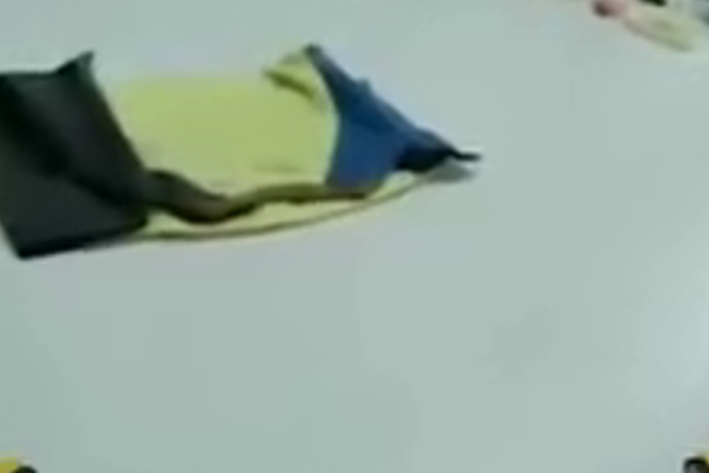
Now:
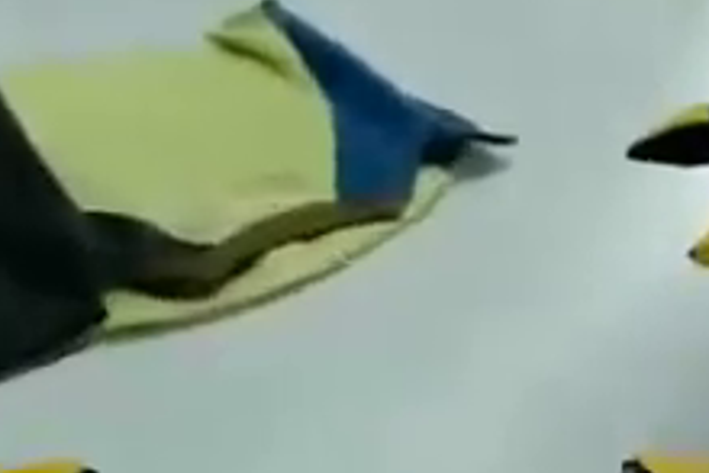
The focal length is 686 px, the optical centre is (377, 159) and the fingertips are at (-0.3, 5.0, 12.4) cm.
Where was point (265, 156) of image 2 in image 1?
[280, 150]
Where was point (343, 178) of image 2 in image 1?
[331, 170]
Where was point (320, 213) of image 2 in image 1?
[308, 188]
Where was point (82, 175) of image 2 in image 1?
[152, 150]
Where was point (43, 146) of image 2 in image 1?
[129, 130]
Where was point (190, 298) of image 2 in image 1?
[204, 223]
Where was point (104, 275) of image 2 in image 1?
[152, 202]
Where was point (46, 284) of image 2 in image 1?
[115, 204]
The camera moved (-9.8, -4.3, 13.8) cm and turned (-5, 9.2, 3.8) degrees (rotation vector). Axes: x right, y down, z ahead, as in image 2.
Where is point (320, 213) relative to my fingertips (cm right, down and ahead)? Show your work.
Same point in image 1: (308, 188)
Lens distortion: small
Without the rotation = (308, 188) rotated by (5, -9.2, -3.8) degrees = (194, 136)
Disparity in x = 194 - 320 = -126 px
Pixels from centre = 194 - 377 = -183 px
Depth = (focal length · move right - pixels from centre · move ahead) / disparity = (686 · (-9.8) - (-183) · 13.8) / (-126) = (-6722.8 - (-2525.4)) / (-126) = -4197.4 / (-126) = 33.3 cm
Right of the camera = (x - centre x) · depth / focal length = (320 - 377) · 33.3 / 686 = -2.8 cm
Down from the camera = (y - centre y) · depth / focal length = (213 - 159) · 33.3 / 686 = 2.6 cm
From the fingertips = (right, down, depth) - fingertips = (-2.8, 2.6, 33.3) - (-0.3, 5.0, 12.4) = (-2.5, -2.4, 20.9) cm
Between the fingers? no
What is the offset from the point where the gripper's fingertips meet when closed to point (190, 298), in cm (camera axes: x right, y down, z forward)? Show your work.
Same point in image 1: (204, 223)
Lens distortion: small
Without the rotation = (204, 223) rotated by (5, -9.2, -3.8) degrees = (85, 180)
Disparity in y = 180 - 298 = -118 px
Pixels from centre = 180 - 159 = 21 px
Depth = (focal length · move down - pixels from centre · move ahead) / disparity = (686 · (-4.3) - 21 · 13.8) / (-118) = (-2949.8 - 289.8) / (-118) = -3239.6 / (-118) = 27.5 cm
Right of the camera ≈ -7.8 cm
Down from the camera ≈ 5.8 cm
From the fingertips = (right, down, depth) - fingertips = (-7.8, 5.8, 27.5) - (-0.3, 5.0, 12.4) = (-7.5, 0.8, 15.1) cm
Between the fingers? no
